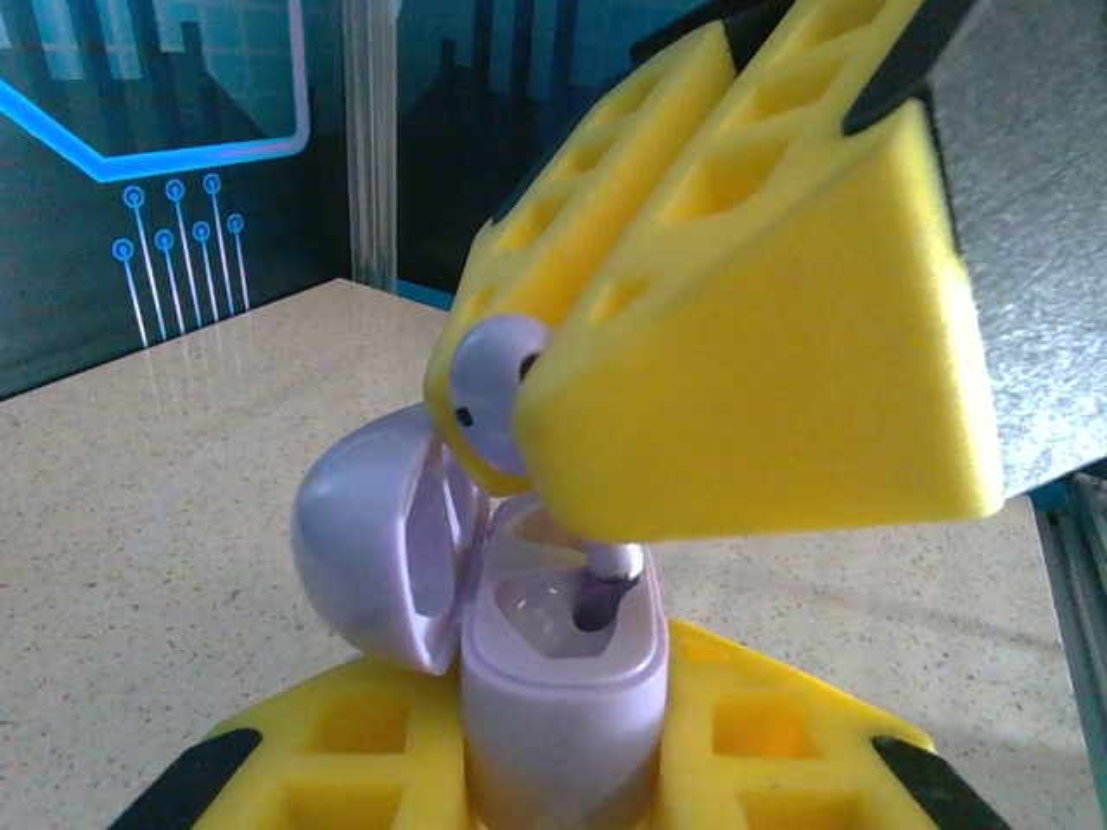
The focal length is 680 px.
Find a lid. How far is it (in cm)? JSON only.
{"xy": [390, 517], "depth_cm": 5.8}
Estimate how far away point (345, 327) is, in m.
0.658
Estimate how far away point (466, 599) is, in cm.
7.0
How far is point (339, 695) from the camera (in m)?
0.067
